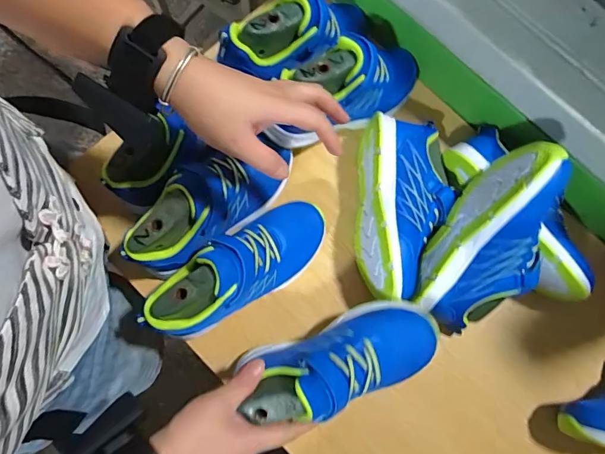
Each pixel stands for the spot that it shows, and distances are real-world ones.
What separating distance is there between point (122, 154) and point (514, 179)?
1.331 ft

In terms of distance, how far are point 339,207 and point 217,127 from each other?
0.253 m

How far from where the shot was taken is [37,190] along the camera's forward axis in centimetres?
24.5

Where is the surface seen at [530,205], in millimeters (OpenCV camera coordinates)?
(218, -20, 390)

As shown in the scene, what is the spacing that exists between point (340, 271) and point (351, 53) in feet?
0.849

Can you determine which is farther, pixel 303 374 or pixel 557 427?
pixel 557 427

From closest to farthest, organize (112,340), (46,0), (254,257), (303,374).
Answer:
(46,0), (303,374), (254,257), (112,340)

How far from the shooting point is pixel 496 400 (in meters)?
0.499

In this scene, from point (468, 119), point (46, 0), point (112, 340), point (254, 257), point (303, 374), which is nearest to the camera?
point (46, 0)

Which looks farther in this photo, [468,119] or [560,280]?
[468,119]

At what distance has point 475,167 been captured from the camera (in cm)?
47.8

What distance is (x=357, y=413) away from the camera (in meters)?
0.495

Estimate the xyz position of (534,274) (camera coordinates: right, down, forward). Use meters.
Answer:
(0.246, 0.050, 0.432)

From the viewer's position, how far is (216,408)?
379 millimetres

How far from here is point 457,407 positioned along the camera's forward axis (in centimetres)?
50.1

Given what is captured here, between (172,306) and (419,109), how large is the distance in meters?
0.418

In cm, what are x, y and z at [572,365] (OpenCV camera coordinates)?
(33.5, 17.2, 50.6)

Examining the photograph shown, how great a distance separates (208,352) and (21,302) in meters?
0.301

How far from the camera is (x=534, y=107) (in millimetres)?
465

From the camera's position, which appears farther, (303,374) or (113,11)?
(303,374)

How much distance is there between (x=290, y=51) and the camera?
47.0 centimetres

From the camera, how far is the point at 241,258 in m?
0.426

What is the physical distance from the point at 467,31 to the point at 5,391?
1.733ft
